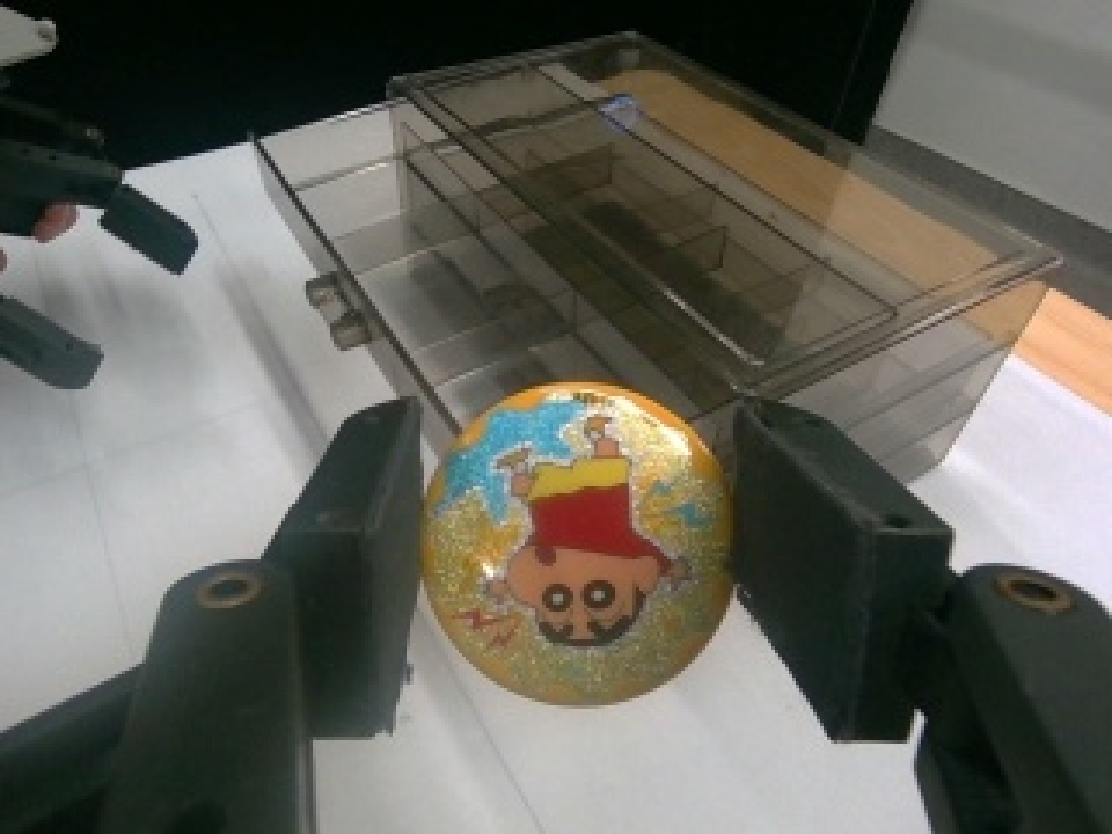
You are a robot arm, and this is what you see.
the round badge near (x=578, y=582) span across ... 3.5 cm
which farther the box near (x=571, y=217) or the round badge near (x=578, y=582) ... the box
